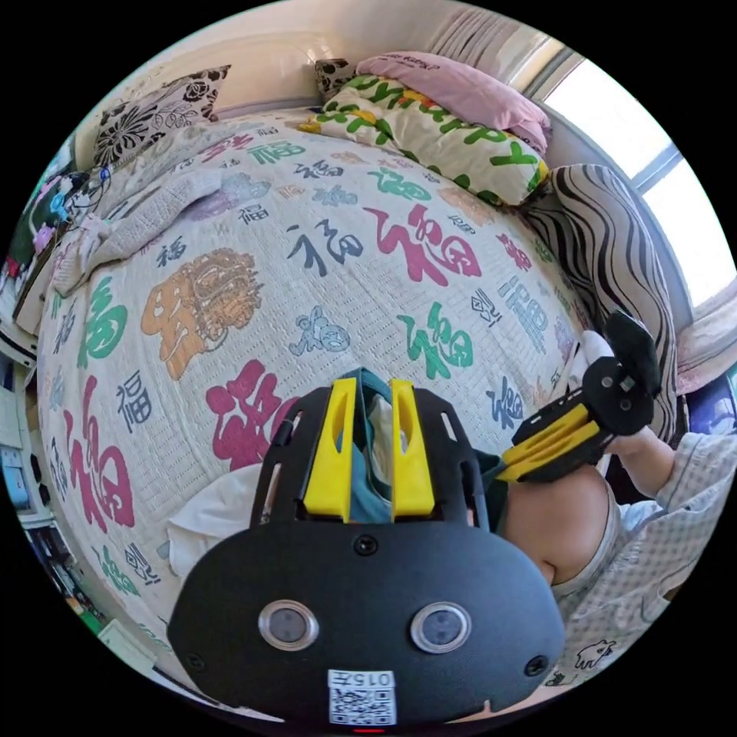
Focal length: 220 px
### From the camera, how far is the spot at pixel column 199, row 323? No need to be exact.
About 10 in

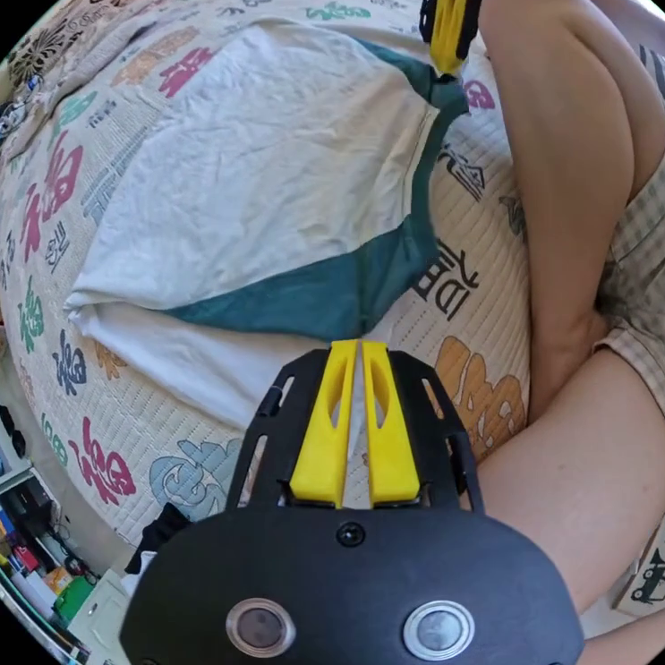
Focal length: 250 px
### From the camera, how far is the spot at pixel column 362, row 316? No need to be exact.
About 10 in

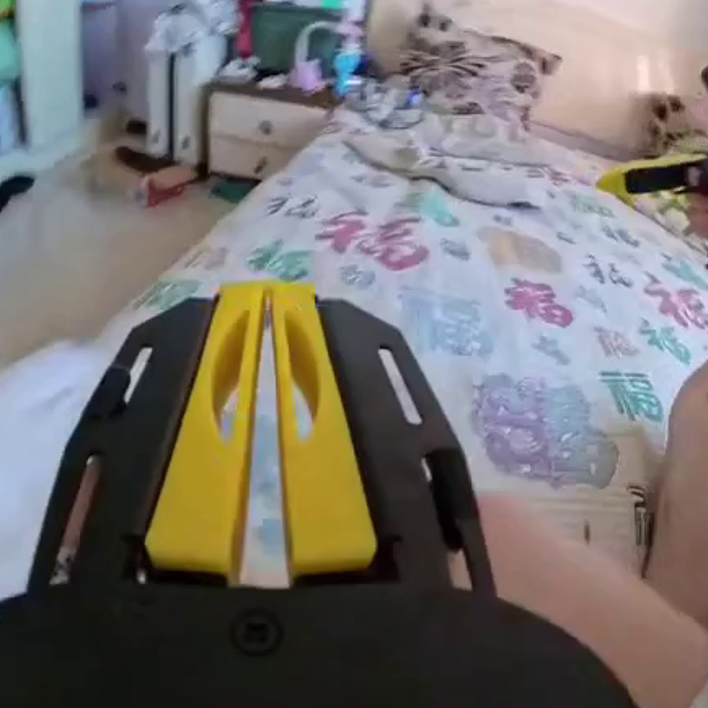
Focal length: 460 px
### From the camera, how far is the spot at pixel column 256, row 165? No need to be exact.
About 82 in

